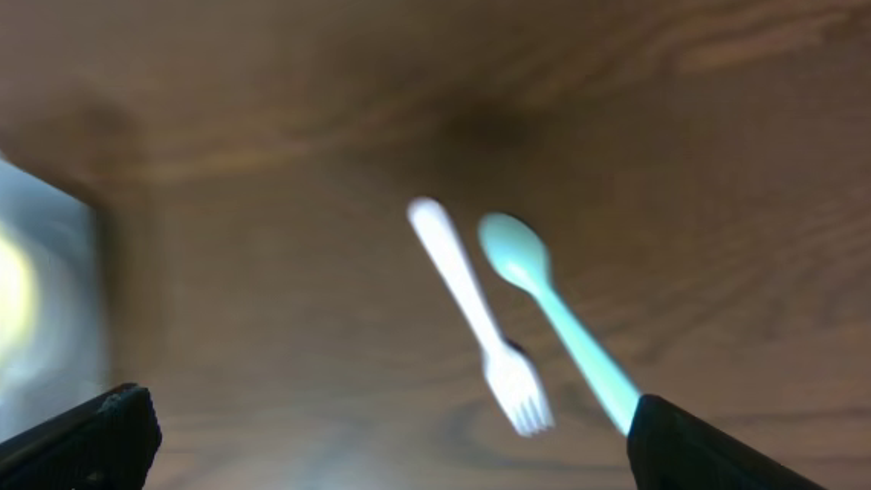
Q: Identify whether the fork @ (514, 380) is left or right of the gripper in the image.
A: The fork @ (514, 380)? right.
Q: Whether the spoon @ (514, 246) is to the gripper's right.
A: yes
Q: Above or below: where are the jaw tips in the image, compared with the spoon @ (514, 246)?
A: In the image, the jaw tips are below the spoon @ (514, 246).
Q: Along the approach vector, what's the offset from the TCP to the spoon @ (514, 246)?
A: Still 8.3in.
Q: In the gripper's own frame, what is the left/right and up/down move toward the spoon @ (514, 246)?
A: It's 3.1in to the right and 2.2in down.
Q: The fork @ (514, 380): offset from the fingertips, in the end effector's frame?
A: The gripper should go 3.0in to the right, 4.9in down and 6.6in forward.
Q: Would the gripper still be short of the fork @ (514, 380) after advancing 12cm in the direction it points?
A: yes
